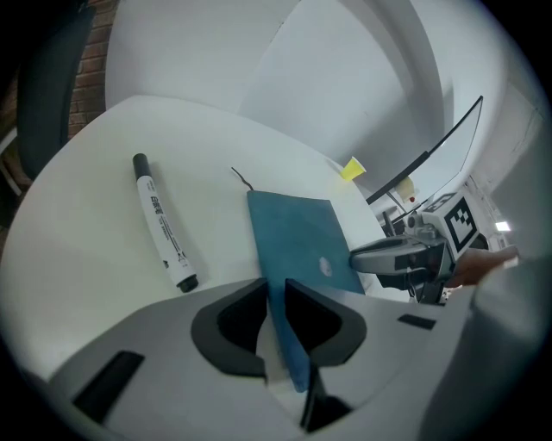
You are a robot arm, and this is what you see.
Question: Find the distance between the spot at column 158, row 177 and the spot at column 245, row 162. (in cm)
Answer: About 12.3 centimetres apart.

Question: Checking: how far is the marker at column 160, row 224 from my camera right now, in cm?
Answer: The camera is 8.4 centimetres from the marker at column 160, row 224.

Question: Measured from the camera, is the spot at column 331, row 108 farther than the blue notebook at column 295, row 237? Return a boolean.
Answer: True

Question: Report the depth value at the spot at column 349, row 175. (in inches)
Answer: The camera is 16.7 inches from the spot at column 349, row 175.

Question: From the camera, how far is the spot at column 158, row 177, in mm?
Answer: Roughly 106 millimetres.

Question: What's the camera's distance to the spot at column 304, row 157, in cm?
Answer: 34.0 centimetres from the camera.

